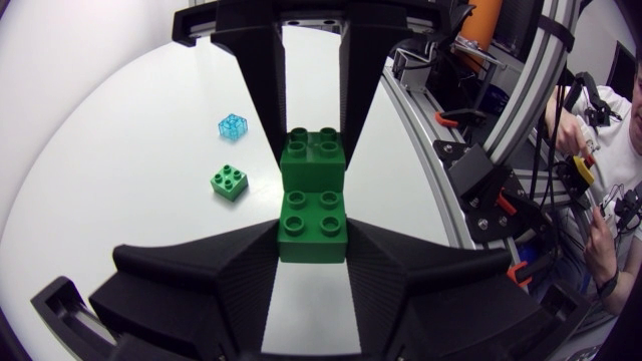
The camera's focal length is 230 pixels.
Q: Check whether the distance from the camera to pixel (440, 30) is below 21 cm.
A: yes
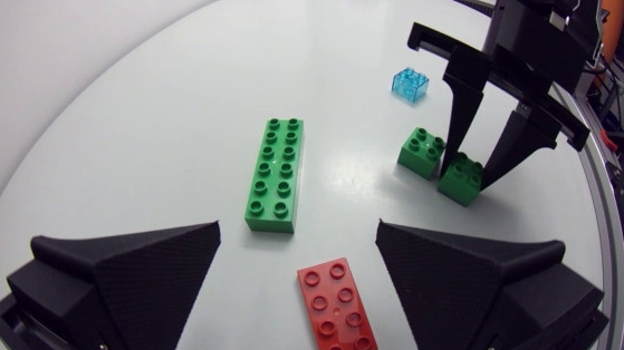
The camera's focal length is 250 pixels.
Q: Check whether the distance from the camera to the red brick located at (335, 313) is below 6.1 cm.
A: no
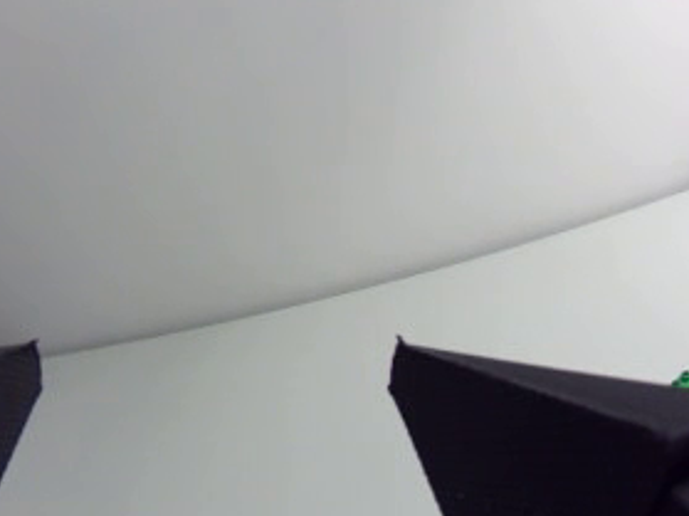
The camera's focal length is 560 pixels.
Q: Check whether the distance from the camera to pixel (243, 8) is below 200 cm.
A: yes
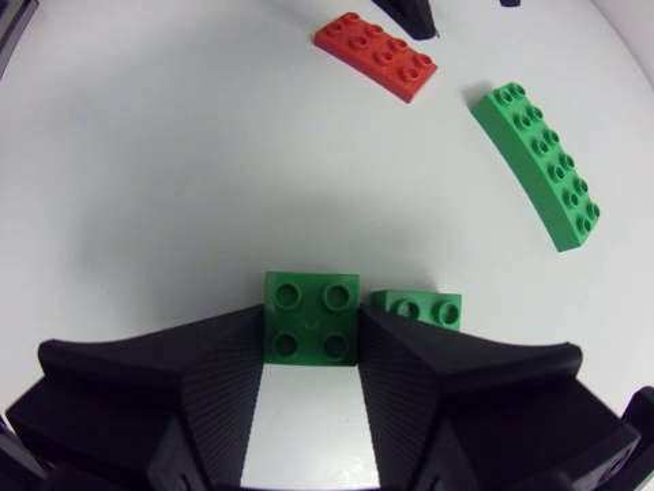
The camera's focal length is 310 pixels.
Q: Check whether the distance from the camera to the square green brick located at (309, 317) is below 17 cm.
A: yes
